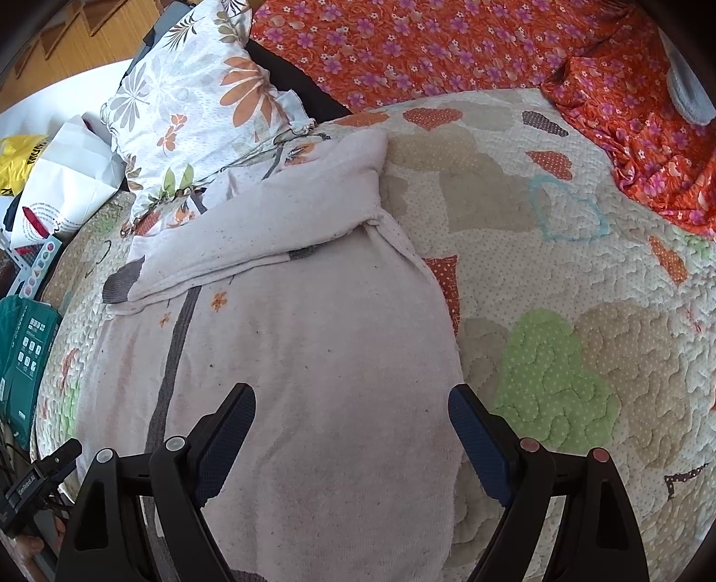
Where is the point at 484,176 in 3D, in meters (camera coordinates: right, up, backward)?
(0.130, 0.120, -0.249)

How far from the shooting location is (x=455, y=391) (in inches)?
4.08

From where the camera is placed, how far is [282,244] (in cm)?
22.5

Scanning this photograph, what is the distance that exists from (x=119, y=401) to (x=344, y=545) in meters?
0.260

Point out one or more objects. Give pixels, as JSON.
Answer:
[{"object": "white bag", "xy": [71, 188]}]

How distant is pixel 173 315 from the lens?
241 millimetres

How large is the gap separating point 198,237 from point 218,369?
0.187 meters

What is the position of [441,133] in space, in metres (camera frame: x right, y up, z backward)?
(0.106, 0.203, -0.304)

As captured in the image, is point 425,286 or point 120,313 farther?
point 120,313

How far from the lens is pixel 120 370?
0.217 m

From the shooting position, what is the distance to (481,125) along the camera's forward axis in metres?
0.300

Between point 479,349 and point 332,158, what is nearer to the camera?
point 479,349

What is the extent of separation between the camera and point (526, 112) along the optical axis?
1.004ft

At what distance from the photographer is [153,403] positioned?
0.584ft

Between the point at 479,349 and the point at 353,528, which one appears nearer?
the point at 353,528

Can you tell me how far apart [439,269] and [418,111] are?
310 millimetres

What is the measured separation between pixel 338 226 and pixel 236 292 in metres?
0.105

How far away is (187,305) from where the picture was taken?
23.7 cm
